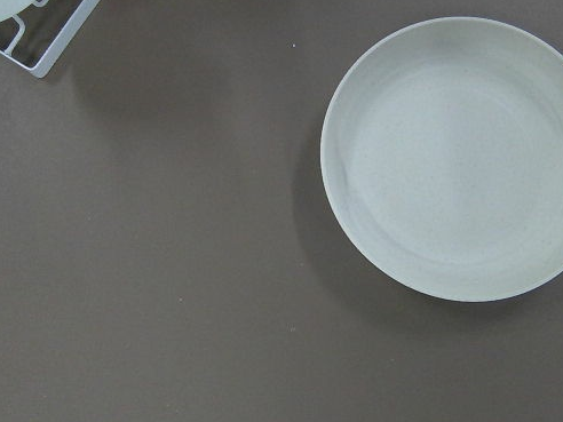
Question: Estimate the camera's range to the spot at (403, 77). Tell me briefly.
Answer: The estimated depth of the spot at (403, 77) from the camera is 391 millimetres.

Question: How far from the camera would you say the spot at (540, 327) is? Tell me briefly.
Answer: The z-distance from the camera to the spot at (540, 327) is 363 millimetres.

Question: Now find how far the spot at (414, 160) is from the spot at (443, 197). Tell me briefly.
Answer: The distance of the spot at (443, 197) from the spot at (414, 160) is about 33 millimetres.

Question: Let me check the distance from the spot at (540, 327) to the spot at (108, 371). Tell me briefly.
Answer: Taking depth into account, the spot at (540, 327) and the spot at (108, 371) are 303 millimetres apart.

